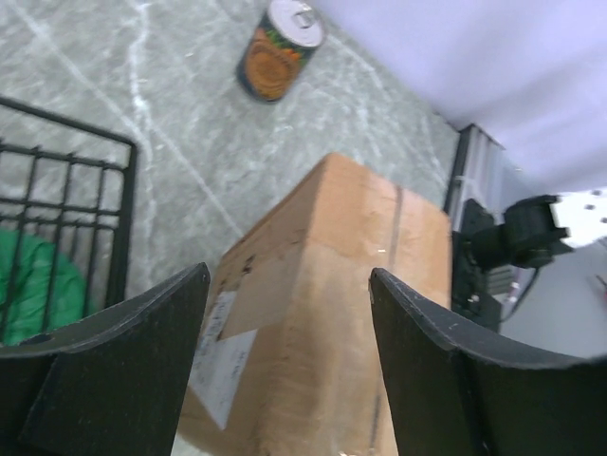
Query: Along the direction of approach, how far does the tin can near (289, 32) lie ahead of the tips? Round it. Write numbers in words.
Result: Thirty-four centimetres
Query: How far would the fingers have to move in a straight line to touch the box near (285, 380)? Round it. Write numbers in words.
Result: Five centimetres
